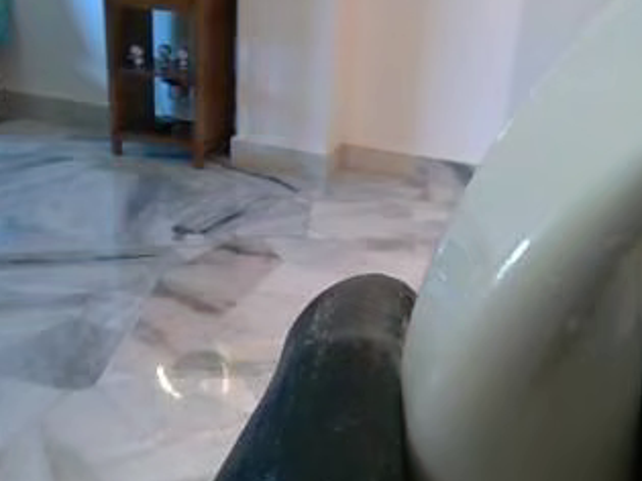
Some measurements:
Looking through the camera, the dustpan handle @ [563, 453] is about 6 centimeters away.
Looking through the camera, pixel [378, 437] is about 6 centimeters away.
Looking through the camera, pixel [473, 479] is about 6 centimeters away.
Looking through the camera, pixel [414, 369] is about 6 centimeters away.
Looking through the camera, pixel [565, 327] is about 6 centimeters away.
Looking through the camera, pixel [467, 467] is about 6 centimeters away.
